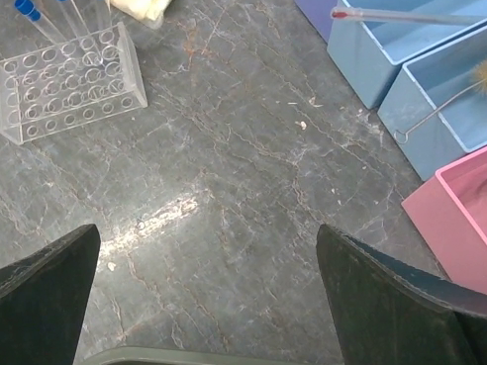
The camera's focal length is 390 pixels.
After a pan to centre the blue cap at column 23, row 3 that goes twice as far as needed, on which side of centre does the blue cap at column 23, row 3 end up, left or right? right
Would a rightward sideways sweep of the gripper, in the camera's view, be the direction that could clip the blue cap at column 23, row 3? no
Say someone nudges the pink bin at column 463, row 249 straight toward the middle of the picture. Would it slide right or left? left
